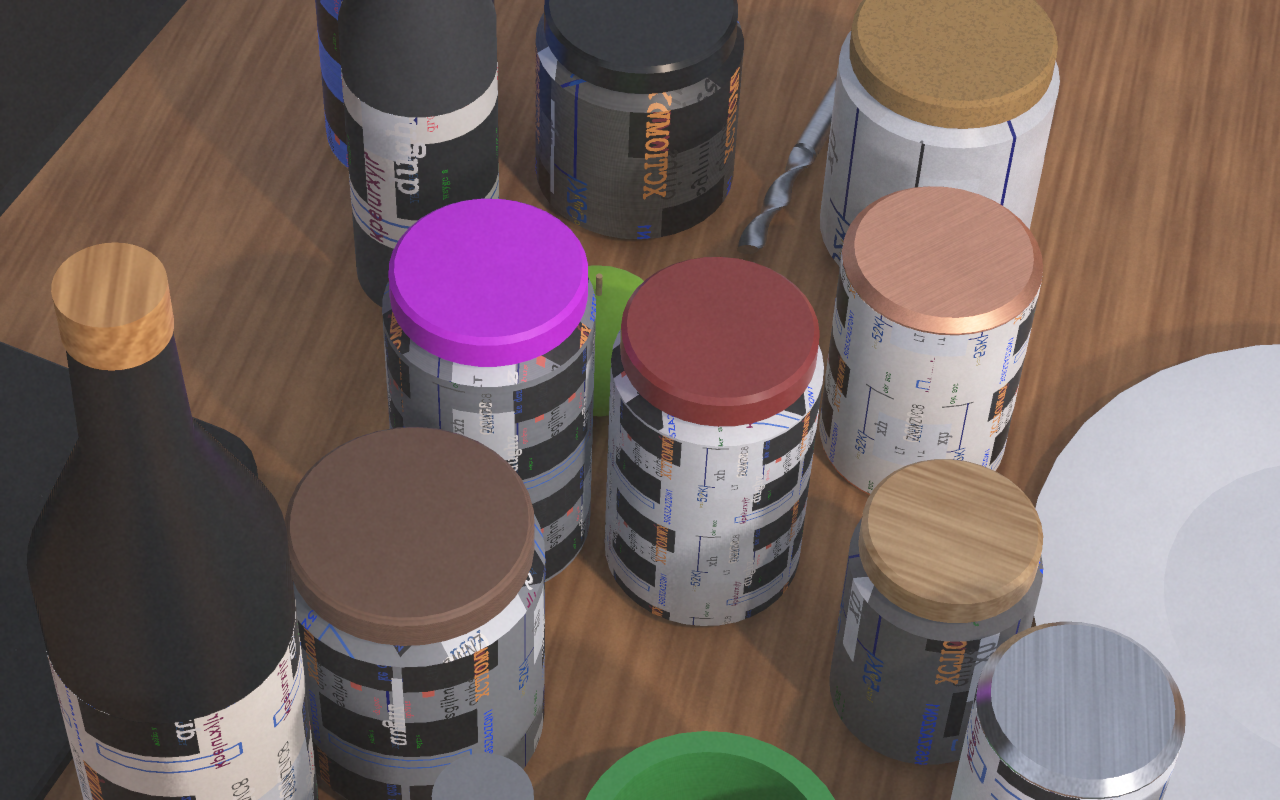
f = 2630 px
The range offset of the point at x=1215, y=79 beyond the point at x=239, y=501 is 43.7 cm.
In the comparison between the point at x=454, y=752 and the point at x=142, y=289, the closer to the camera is the point at x=142, y=289.
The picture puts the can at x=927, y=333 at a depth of 94.7 cm.
